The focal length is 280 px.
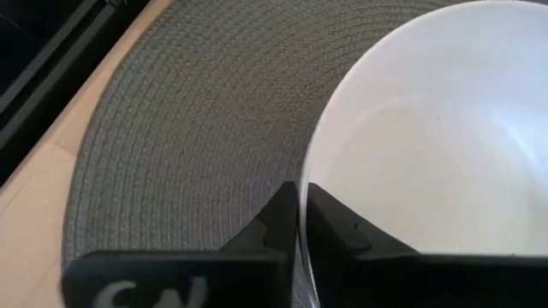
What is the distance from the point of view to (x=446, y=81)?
13.7cm

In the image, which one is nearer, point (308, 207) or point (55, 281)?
point (308, 207)

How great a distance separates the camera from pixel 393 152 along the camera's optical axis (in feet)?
0.459

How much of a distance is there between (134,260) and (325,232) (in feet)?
0.169

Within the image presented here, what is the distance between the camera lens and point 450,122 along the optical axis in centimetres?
14.4

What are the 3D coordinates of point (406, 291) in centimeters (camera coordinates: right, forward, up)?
(1.9, 3.9, -2.0)

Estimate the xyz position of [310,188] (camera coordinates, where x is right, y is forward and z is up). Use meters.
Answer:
(0.013, 0.097, -0.013)

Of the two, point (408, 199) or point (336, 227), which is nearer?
point (336, 227)

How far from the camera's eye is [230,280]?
0.034 metres

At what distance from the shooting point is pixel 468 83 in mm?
139

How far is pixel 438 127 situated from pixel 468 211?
0.047 metres

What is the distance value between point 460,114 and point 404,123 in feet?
0.106

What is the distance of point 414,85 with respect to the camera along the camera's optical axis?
13.6 cm

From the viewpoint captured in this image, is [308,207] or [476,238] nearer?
[308,207]

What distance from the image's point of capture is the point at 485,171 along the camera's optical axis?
0.478ft

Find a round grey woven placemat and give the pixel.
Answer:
[181, 112]

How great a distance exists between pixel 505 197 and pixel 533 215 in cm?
1.7

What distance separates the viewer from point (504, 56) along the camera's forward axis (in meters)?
0.129
